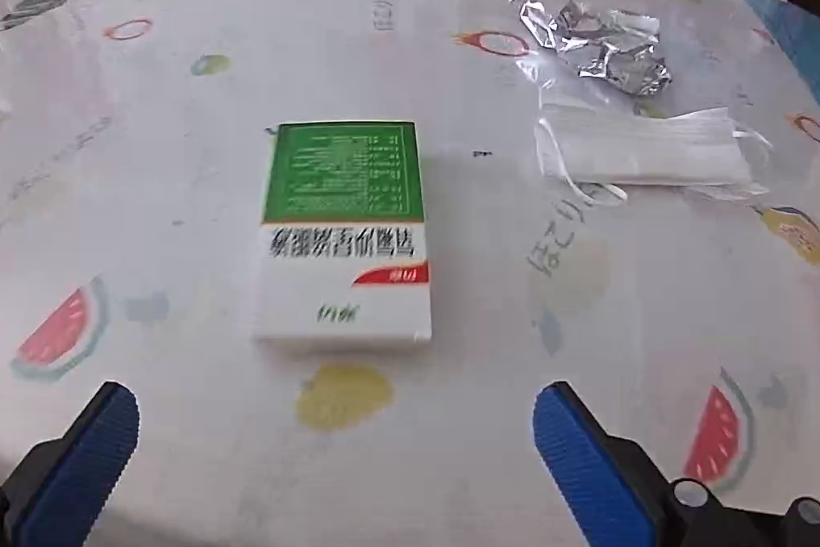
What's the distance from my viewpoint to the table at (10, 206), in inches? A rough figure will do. Approx. 10 in
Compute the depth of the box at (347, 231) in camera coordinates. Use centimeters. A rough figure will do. Approx. 20 cm
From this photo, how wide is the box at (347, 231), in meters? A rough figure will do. Approx. 0.07 m
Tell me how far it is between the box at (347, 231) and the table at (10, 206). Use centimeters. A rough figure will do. Approx. 21 cm
